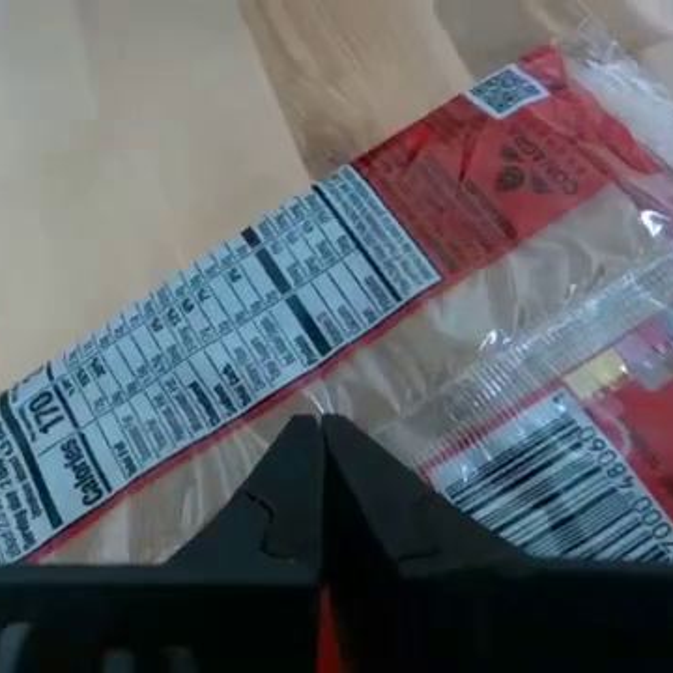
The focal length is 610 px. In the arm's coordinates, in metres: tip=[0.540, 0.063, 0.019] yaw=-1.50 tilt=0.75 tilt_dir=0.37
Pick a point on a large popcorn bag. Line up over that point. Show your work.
Large popcorn bag: pixel (462, 260)
Spot straight below the gripper: (324, 456)
Gap right in the image ≈ 0.030 m
Gap up in the image ≈ 0.036 m
Image right, in the arm's axes = (cos(yaw), sin(yaw)) = (cos(-1.50), sin(-1.50)) = (0.071, -0.997)
Image up, in the arm's axes = (-sin(yaw), cos(yaw)) = (0.997, 0.071)
Move = gap right × image right + gap up × image up = 0.030 × (0.071, -0.997) + 0.036 × (0.997, 0.071) = (0.038, -0.027) m
Target = tip + move = (0.540, 0.063) + (0.038, -0.027) = (0.578, 0.036) m
Length of the move = √(0.038² + (-0.027)²) = 0.047 m
Lined up before the move (within 0.02 m)? 0.047 ≥ 0.02, so no
